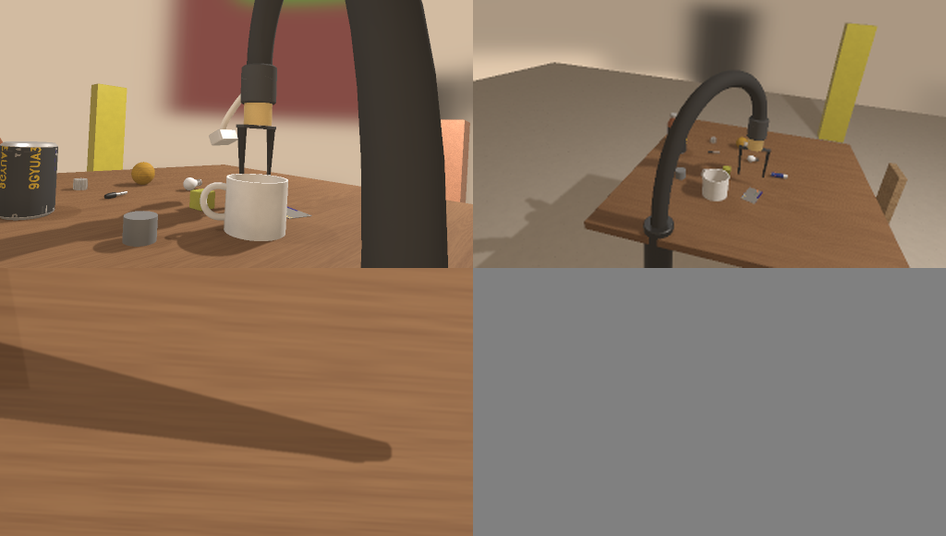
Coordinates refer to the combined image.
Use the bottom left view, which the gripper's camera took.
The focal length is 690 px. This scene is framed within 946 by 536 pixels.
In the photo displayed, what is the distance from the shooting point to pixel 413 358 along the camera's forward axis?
125 mm

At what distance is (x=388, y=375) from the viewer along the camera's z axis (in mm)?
127

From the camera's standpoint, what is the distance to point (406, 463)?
0.441 feet

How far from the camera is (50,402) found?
132mm

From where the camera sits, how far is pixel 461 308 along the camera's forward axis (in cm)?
12.0
